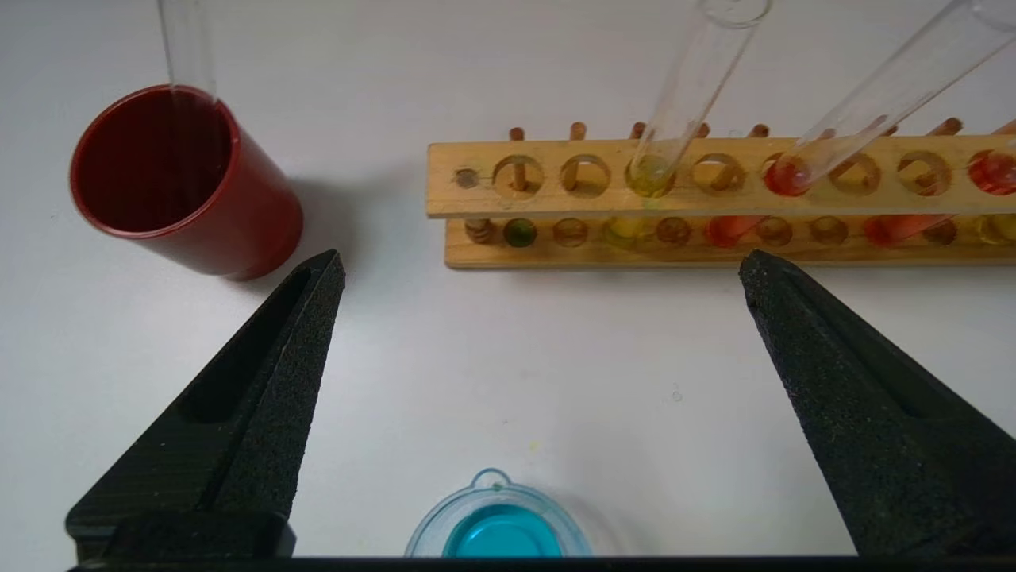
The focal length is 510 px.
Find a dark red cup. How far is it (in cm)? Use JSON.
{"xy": [178, 179], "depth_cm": 29.8}
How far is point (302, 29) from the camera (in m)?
0.38
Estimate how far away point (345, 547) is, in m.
0.27
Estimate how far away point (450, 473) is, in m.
0.28
